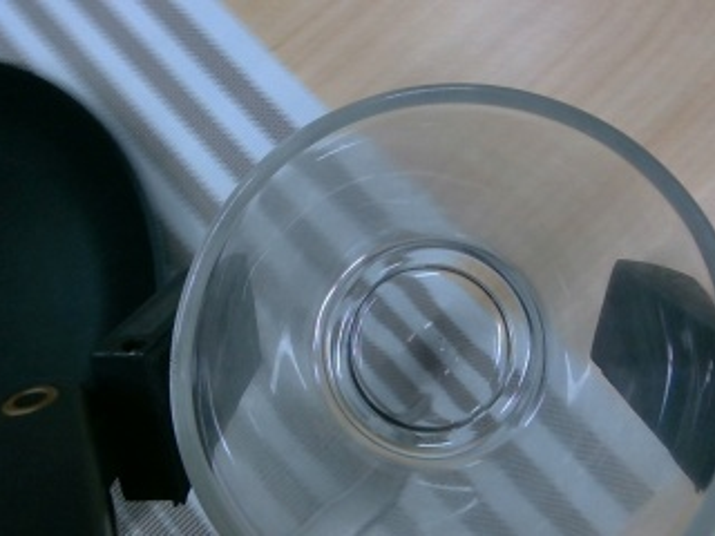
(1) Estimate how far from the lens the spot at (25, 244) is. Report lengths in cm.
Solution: 21.9 cm from the camera.
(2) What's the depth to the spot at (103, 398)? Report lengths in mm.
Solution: I'd estimate 71 mm.
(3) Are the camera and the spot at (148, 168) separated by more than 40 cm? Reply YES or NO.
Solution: NO
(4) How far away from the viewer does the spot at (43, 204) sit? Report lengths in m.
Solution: Maybe 0.220 m.
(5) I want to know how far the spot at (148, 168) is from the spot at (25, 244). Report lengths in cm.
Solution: Close to 6.3 cm.
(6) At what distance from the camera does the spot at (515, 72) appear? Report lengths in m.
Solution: About 0.193 m.
